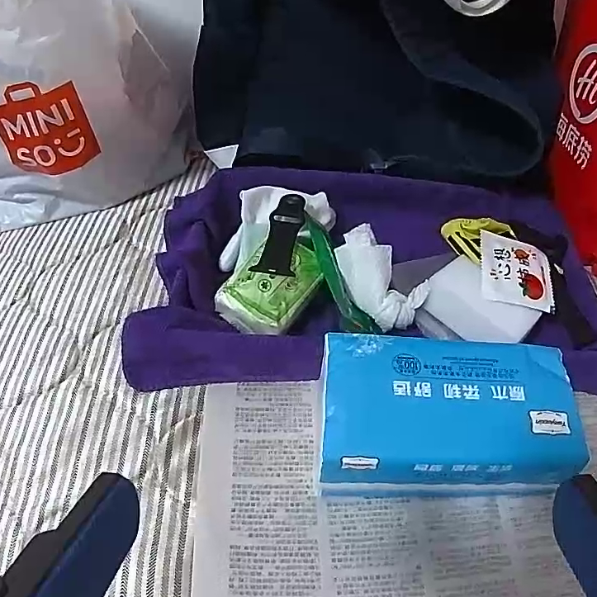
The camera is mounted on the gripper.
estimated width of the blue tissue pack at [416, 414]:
9 centimetres.
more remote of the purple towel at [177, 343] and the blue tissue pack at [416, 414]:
The purple towel.
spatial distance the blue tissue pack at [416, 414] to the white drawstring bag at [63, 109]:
36 centimetres.
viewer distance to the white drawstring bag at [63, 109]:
34 centimetres.
